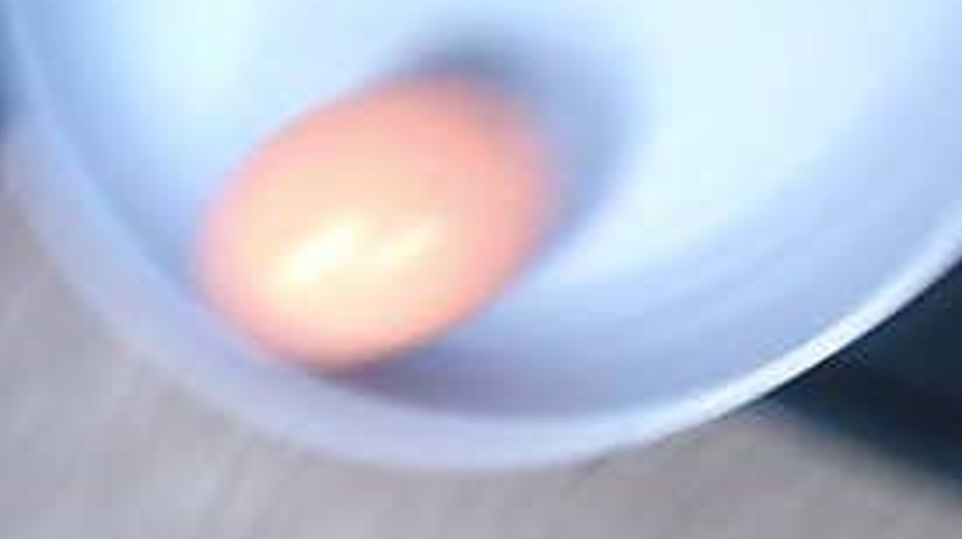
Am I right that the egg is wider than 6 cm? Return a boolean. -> False
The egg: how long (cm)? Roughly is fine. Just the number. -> 6
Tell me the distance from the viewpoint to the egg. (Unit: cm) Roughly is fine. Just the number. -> 24
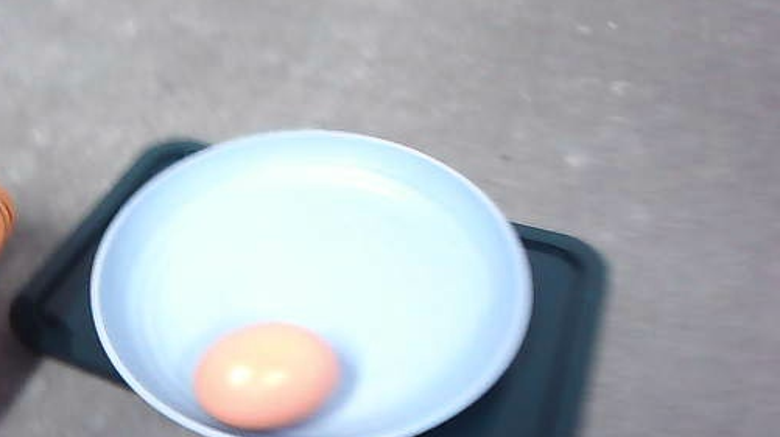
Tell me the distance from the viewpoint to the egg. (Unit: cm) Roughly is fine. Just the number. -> 27
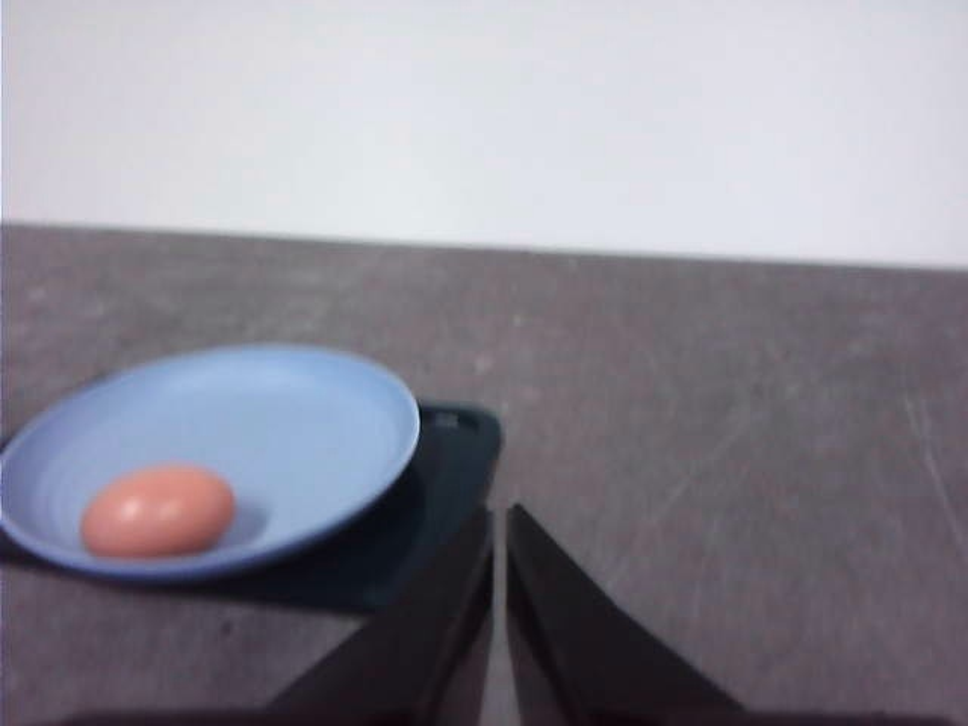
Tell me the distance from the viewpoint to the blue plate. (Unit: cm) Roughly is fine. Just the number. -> 39
